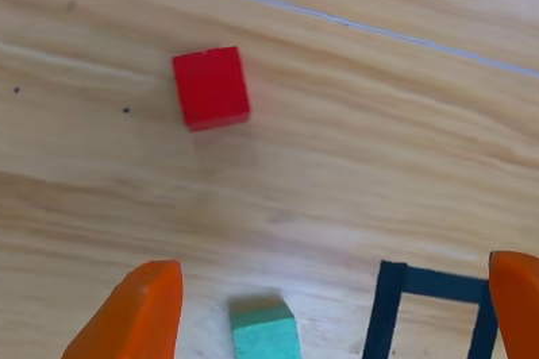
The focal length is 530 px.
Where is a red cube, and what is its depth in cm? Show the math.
Position in the image: (211, 80)
Edge pixels: (178, 95), (243, 82)
Span in the image = √((243 - 178)² + (95 - 82)²) = 66 px
True span ≈ 3.8 cm
Depth = focal length · true span / span in the image = 530 · 3.8 / 66 = 30.5 cm
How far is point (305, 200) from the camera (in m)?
0.367
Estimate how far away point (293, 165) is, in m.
0.362
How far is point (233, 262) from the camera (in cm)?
36.2
